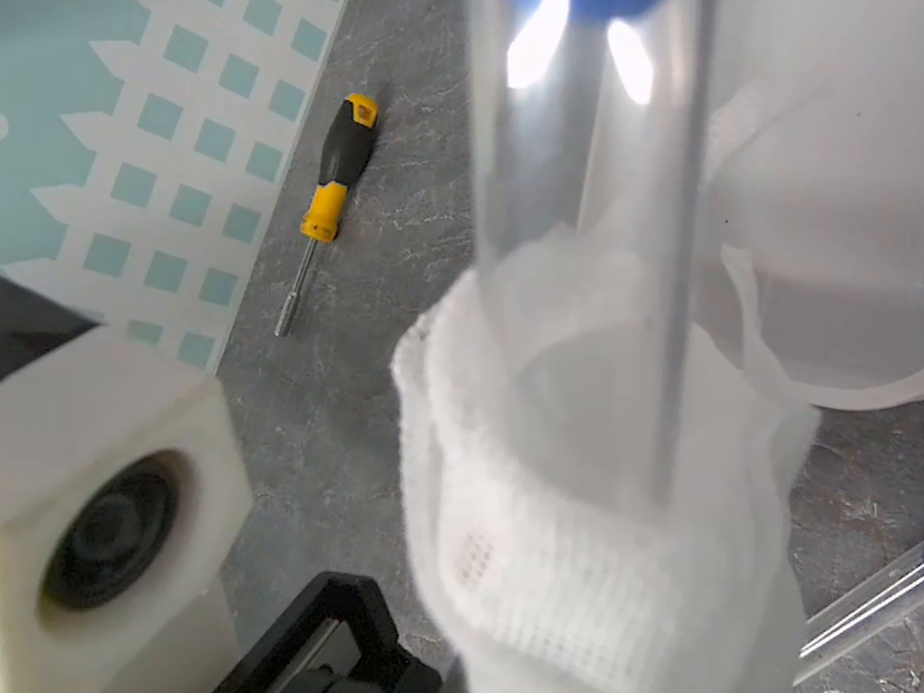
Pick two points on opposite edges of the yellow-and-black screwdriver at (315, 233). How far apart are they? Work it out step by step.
Physical size ~ 18.4 cm
Edges: (277, 336), (367, 96)
Size in pixels = sqrt((367 - 277)**2 + (336 - 96)**2) = 256 px
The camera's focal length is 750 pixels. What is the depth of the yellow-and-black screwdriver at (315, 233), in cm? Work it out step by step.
Distance = focal length * physical size / size in pixels = 750 * 18.4 / 256 = 53.9 cm
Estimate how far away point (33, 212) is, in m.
0.60
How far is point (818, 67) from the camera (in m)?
0.35
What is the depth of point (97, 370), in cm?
9.3
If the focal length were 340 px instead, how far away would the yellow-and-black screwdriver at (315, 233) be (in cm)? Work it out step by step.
Distance = focal length * physical size / size in pixels = 340 * 18.4 / 256 = 24.4 cm
